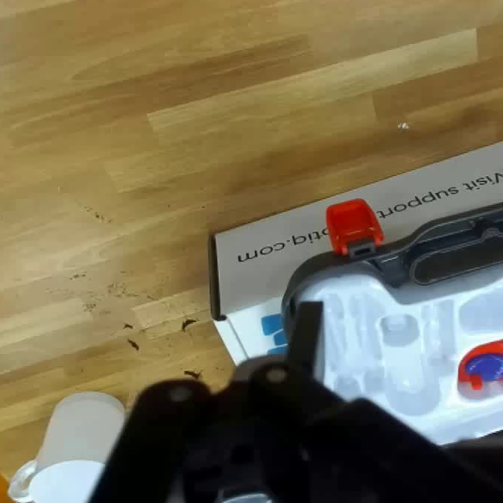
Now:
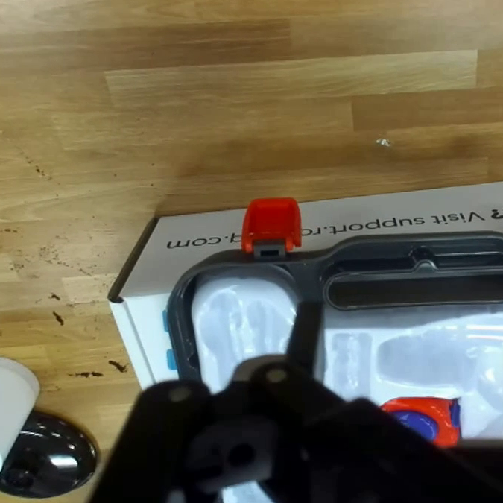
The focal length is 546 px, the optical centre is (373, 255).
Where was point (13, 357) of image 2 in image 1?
[96, 389]
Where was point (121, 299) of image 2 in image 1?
[224, 316]
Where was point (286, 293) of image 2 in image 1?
[378, 281]
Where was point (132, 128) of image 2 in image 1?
[178, 160]
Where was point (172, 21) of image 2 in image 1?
[203, 56]
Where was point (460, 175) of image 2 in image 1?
[474, 140]
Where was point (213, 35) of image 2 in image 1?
[241, 61]
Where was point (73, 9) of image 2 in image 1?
[110, 63]
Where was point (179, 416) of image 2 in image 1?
on the gripper
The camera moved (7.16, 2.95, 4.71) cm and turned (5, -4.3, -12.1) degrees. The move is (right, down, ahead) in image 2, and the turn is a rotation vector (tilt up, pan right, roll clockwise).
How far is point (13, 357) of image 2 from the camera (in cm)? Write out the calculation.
Match in image 1: (96, 389)
Lens distortion: small
With the camera's turn undone = (96, 389) rotated by (-5, 4.3, 12.1) degrees = (114, 378)
Disparity in x = 114 - 13 = 101 px
Pixels from centre = 114 - 373 = -259 px
Depth = (focal length · move right - pixels from centre · move ahead) / disparity = (546 · 7.16 - (-259) · 4.71) / 101 = (3909.36 - (-1219.89)) / 101 = 5129.25 / 101 = 50.8 cm
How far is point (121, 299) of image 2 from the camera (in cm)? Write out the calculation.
Match in image 1: (224, 316)
Lens distortion: small
With the camera's turn undone = (224, 316) rotated by (-5, 4.3, 12.1) degrees = (251, 335)
Disparity in x = 251 - 121 = 130 px
Pixels from centre = 251 - 373 = -122 px
Depth = (focal length · move right - pixels from centre · move ahead) / disparity = (546 · 7.16 - (-122) · 4.71) / 130 = (3909.36 - (-574.62)) / 130 = 4483.98 / 130 = 34.5 cm
